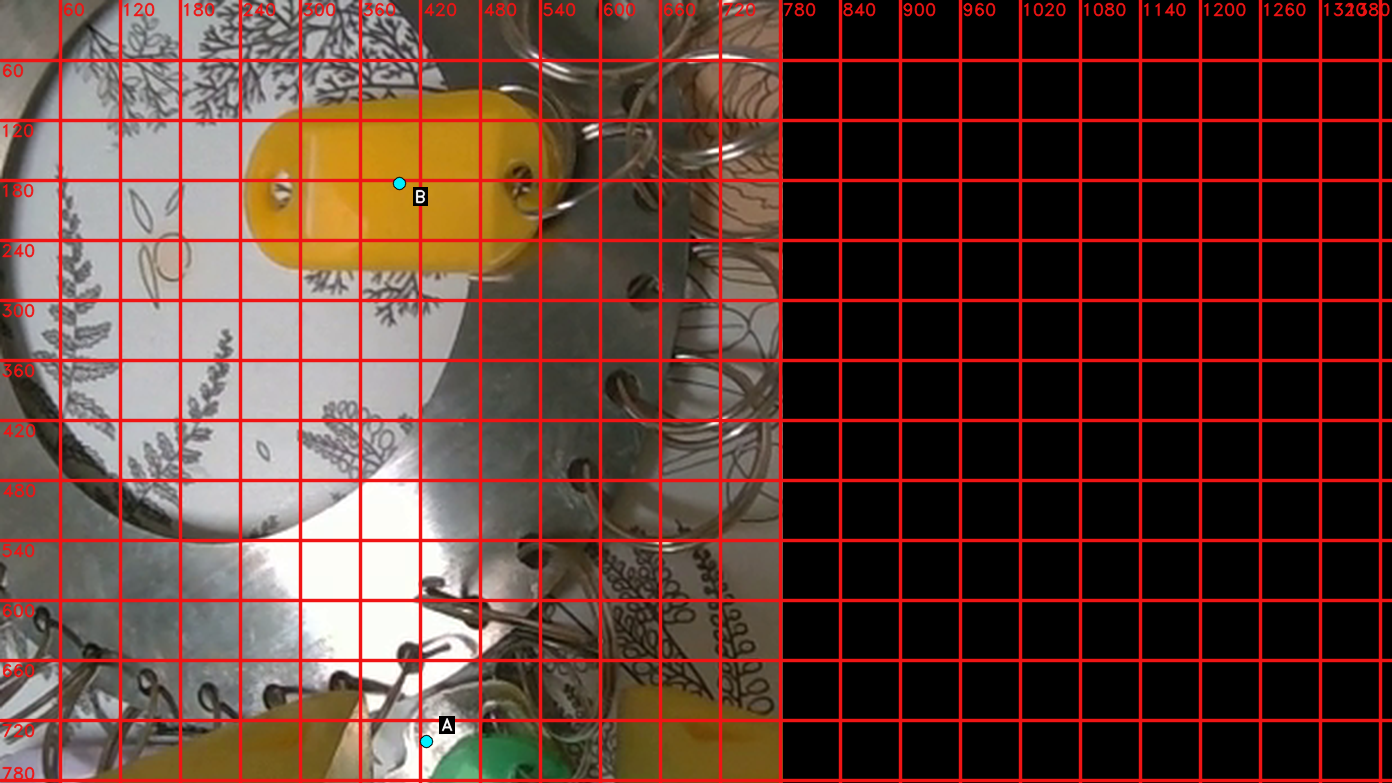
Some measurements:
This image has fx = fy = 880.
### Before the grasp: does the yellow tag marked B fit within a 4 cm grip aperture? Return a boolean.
True

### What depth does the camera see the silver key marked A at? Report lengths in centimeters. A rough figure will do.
12 cm.

